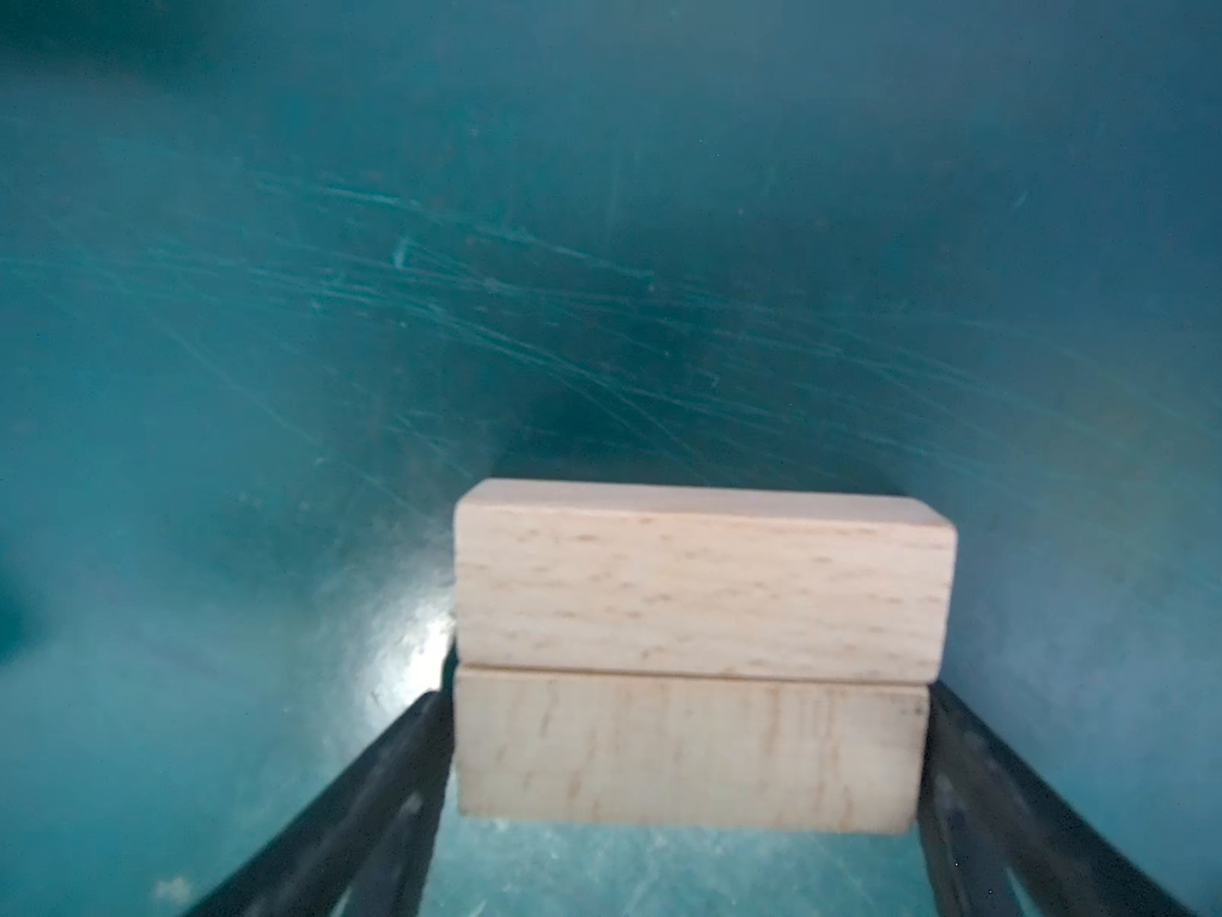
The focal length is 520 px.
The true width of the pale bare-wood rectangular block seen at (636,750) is 1 inch.
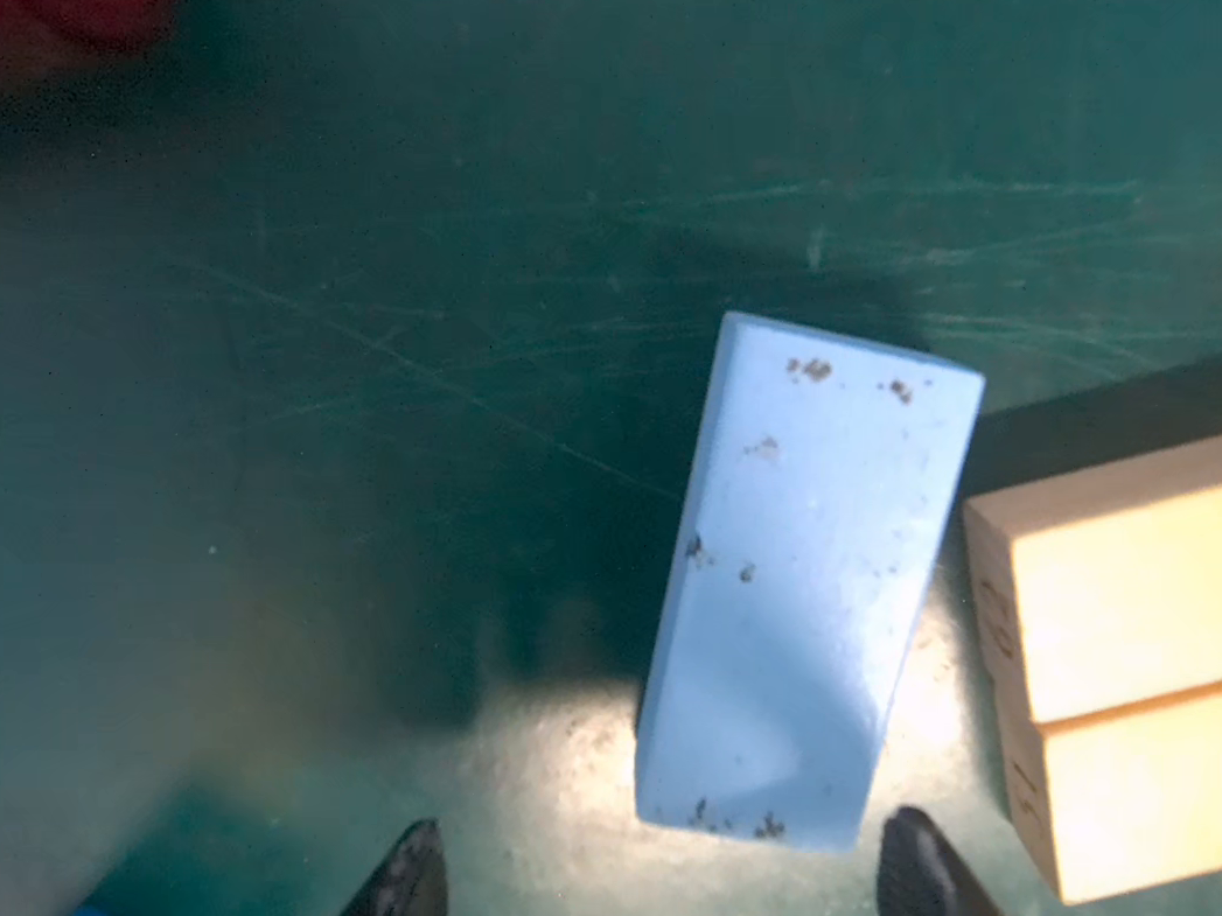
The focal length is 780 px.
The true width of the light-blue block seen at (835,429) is 1 inch.
